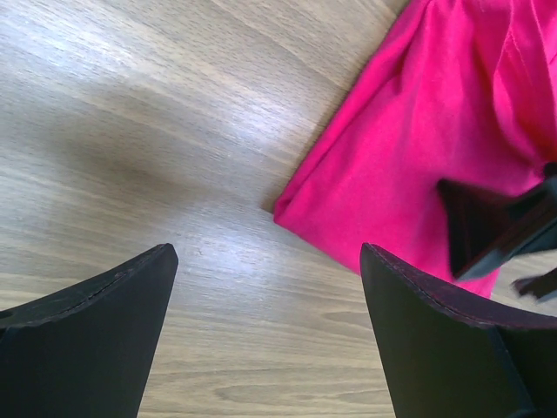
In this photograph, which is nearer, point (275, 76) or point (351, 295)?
point (275, 76)

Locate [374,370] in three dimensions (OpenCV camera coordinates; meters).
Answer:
(0.083, 0.139, 0.299)

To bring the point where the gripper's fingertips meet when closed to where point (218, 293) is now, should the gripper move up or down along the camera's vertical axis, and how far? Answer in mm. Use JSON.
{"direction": "down", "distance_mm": 33}

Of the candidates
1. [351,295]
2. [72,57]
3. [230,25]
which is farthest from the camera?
[351,295]

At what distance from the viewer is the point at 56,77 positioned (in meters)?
0.14

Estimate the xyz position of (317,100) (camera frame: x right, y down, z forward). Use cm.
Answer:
(2.2, -6.7, 20.2)

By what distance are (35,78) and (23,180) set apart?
44 millimetres

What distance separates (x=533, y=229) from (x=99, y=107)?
0.681 feet

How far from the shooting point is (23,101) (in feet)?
0.47

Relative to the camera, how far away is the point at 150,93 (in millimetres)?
163

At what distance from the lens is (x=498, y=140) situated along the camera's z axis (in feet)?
0.84

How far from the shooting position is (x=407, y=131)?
218 millimetres

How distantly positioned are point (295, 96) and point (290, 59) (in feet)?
0.06

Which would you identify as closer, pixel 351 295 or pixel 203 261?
pixel 203 261

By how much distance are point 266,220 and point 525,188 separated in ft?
0.74

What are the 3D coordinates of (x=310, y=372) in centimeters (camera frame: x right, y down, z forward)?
(2.3, 12.3, 26.4)

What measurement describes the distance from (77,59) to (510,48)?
258mm

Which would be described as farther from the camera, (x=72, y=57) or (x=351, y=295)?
(x=351, y=295)

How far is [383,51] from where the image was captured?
0.655 ft

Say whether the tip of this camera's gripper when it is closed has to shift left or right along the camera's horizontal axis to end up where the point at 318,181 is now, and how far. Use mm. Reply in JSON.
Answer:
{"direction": "right", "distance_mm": 28}

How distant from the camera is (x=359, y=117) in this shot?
20.4cm

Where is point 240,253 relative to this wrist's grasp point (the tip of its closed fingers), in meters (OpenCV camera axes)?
(-0.019, 0.008, 0.059)

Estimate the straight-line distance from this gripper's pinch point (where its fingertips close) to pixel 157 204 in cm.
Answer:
6.9

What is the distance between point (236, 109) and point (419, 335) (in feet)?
0.47

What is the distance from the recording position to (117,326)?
96mm

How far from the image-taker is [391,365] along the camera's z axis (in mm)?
111

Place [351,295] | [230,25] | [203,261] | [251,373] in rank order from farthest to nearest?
[351,295] → [251,373] → [203,261] → [230,25]
